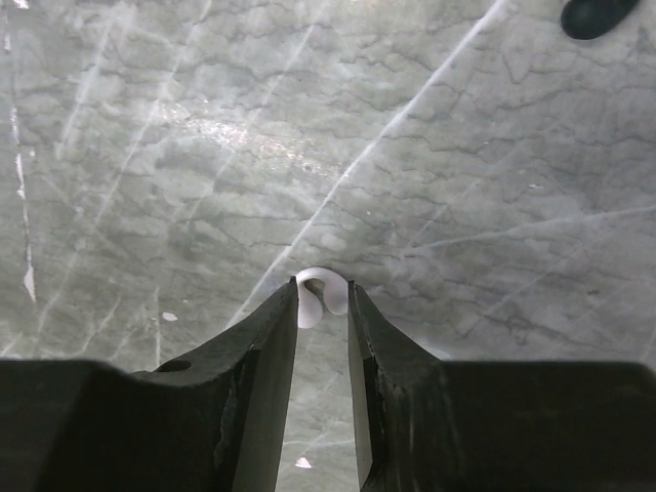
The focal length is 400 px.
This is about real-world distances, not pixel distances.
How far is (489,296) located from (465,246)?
0.073 feet

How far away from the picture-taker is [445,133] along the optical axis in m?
0.132

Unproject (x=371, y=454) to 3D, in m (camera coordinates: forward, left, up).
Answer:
(0.064, -0.006, -0.034)

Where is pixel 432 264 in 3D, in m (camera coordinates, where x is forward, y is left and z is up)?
(0.152, -0.036, -0.008)

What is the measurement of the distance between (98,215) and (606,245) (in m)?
0.207

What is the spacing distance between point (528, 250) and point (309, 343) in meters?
0.100

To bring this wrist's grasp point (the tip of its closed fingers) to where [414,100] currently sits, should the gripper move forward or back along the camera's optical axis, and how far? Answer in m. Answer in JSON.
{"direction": "back", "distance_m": 0.019}

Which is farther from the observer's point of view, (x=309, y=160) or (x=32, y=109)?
(x=32, y=109)

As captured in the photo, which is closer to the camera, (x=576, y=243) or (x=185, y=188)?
(x=576, y=243)

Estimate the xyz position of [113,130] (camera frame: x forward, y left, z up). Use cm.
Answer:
(16.5, 9.2, 4.7)

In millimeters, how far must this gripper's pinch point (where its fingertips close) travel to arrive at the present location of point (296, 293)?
14

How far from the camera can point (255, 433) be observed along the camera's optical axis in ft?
0.264

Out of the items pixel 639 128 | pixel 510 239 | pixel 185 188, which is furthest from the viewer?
pixel 185 188

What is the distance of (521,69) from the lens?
11.9 centimetres

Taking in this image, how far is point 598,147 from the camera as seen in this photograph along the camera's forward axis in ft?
0.401

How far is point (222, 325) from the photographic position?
0.192 m

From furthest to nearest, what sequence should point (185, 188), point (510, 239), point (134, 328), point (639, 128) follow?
point (134, 328), point (185, 188), point (510, 239), point (639, 128)

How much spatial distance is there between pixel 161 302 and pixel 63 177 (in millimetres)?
72

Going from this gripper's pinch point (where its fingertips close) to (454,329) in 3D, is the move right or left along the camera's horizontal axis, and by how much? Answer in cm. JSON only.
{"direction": "right", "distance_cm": 5.3}

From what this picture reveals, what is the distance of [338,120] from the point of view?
0.459 ft

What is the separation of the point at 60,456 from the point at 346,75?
0.128m

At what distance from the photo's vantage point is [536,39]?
115 millimetres

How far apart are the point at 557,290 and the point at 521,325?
0.019 m

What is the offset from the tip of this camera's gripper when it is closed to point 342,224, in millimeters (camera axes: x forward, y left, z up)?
(6, -8, 26)

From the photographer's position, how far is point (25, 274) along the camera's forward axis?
216mm

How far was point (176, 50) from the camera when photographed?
0.145 metres

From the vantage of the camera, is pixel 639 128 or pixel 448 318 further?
pixel 448 318
